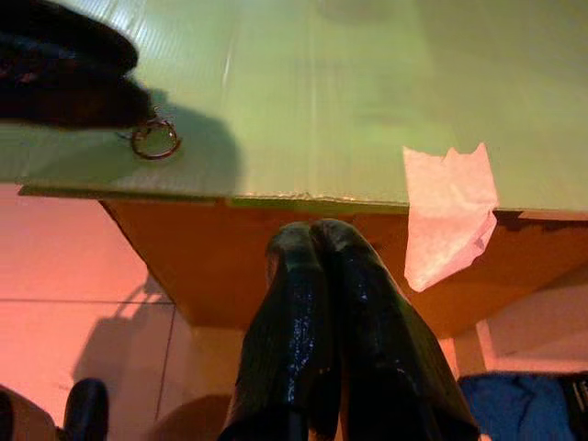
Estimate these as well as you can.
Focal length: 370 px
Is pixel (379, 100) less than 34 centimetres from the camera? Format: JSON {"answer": true}
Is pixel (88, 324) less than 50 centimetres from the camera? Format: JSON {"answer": false}
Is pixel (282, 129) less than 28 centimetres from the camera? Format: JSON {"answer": true}
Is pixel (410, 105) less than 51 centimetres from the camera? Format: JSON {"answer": true}
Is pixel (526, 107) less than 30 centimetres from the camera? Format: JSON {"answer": true}
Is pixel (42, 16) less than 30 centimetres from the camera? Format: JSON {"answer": true}
